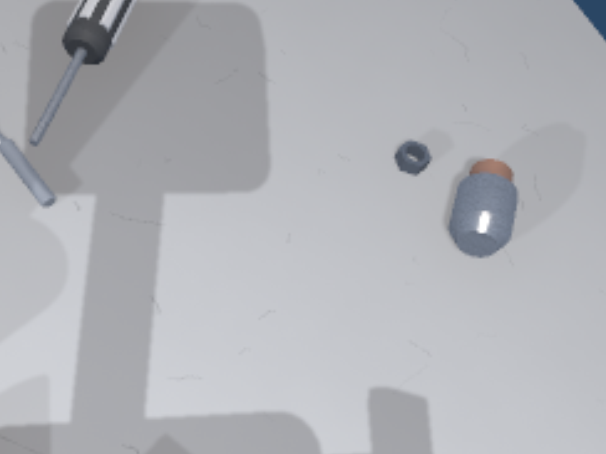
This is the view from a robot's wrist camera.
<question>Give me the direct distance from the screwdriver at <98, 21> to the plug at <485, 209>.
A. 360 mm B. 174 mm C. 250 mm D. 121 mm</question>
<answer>B</answer>
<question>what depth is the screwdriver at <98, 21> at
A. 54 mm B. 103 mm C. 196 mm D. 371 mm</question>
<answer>D</answer>
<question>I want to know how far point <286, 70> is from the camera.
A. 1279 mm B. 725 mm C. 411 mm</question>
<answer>C</answer>
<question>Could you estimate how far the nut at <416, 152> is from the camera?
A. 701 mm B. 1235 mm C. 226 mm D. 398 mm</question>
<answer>D</answer>
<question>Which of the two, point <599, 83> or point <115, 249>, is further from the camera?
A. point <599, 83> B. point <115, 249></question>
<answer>A</answer>
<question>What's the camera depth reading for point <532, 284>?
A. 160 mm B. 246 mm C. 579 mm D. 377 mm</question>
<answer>D</answer>
